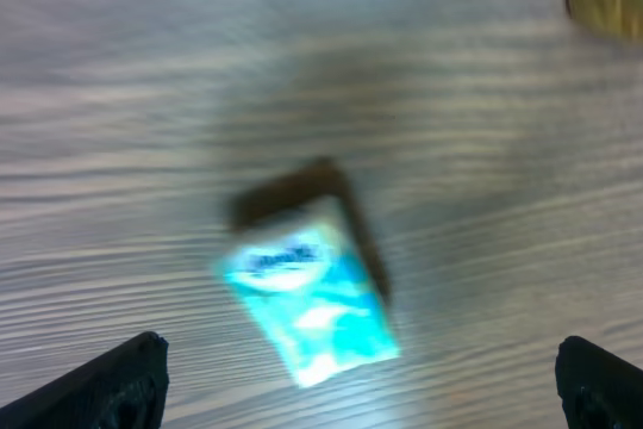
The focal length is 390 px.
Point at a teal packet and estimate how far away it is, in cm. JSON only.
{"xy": [294, 272], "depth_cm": 14.8}
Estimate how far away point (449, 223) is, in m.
0.177
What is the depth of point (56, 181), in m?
0.152
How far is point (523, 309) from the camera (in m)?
0.202
